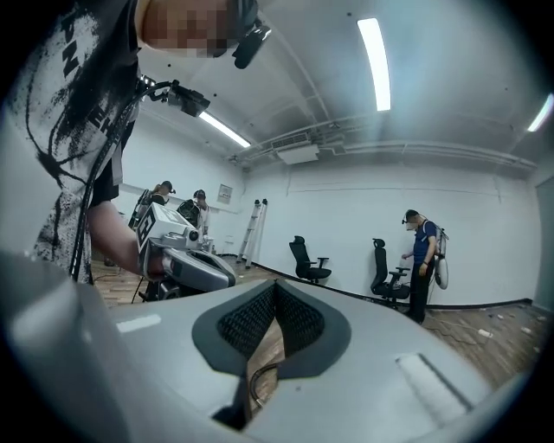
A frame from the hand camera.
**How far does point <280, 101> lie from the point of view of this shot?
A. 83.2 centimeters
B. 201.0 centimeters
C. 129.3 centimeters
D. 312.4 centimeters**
B

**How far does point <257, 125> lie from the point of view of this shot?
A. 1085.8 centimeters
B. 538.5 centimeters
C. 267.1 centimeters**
C

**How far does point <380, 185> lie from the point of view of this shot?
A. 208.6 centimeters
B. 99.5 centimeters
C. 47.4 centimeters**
A

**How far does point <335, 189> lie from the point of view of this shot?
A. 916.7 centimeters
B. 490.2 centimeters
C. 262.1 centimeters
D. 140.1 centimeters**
C

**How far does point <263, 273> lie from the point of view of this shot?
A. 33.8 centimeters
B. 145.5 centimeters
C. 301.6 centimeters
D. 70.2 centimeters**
C

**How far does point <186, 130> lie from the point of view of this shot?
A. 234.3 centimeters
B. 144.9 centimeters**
A

